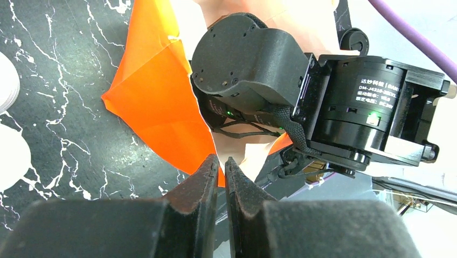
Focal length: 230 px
the white lid at column 12, row 84 along-axis offset from the fingertips	5.1 in
